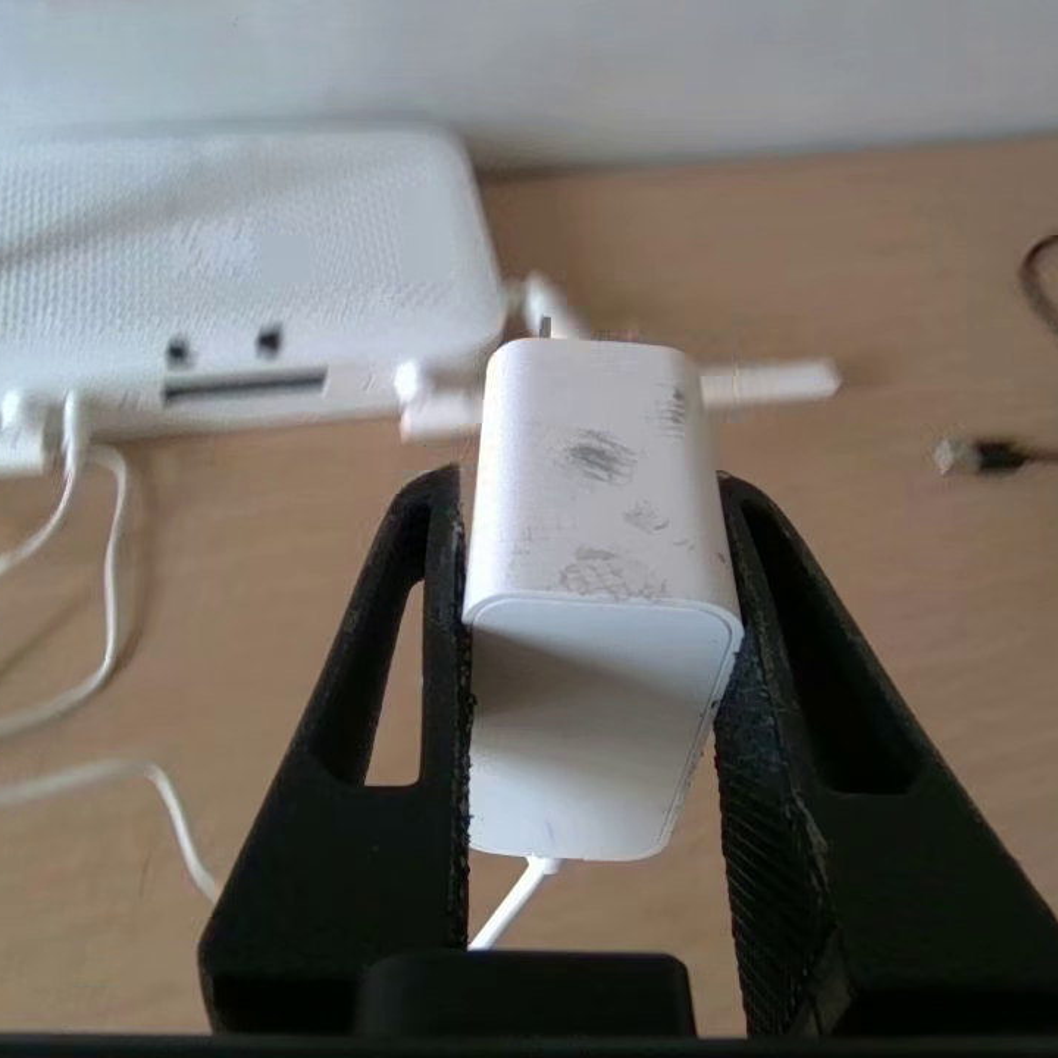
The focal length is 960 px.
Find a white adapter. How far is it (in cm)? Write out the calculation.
Position in the image: (604, 622)
Endpoints: (465, 600), (736, 600)
Apparent size = 736 - 465 = 271 px
Actual size ~ 2.6 cm
Depth = focal length * actual size / apparent size = 960 * 2.6 / 271 = 9.2 cm
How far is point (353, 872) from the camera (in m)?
0.072
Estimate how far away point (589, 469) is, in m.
0.102
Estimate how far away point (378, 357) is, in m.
0.349
